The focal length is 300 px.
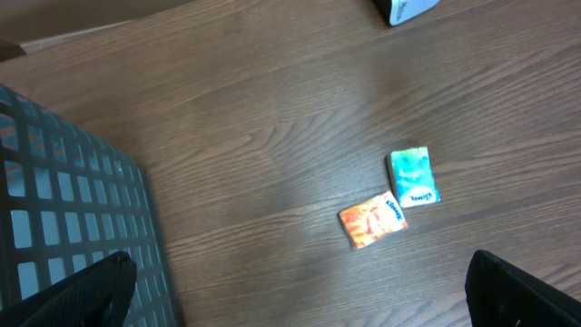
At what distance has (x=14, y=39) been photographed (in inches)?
20.74

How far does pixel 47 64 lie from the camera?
496 millimetres

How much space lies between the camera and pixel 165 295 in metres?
0.38

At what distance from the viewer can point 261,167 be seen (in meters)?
0.43

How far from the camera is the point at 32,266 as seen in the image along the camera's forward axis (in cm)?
19.3

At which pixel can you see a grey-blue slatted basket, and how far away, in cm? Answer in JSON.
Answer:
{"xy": [64, 209], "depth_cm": 23.8}

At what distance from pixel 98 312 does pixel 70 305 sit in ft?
0.03

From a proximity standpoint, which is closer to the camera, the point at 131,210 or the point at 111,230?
the point at 111,230

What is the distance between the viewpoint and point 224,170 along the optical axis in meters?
0.43

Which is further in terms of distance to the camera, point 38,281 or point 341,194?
point 341,194

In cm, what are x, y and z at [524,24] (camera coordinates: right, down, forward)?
(34.2, -20.7, 42.9)

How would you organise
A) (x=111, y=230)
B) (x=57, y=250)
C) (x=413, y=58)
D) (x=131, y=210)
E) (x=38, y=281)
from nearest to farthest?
(x=38, y=281) → (x=57, y=250) → (x=111, y=230) → (x=131, y=210) → (x=413, y=58)

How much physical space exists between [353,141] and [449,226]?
0.566ft

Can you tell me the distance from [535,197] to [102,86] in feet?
2.18

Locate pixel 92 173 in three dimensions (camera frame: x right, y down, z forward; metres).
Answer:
(-0.199, 0.009, 0.292)

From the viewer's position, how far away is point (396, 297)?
38.5cm

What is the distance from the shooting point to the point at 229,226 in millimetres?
421

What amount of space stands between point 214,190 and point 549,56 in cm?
51.9
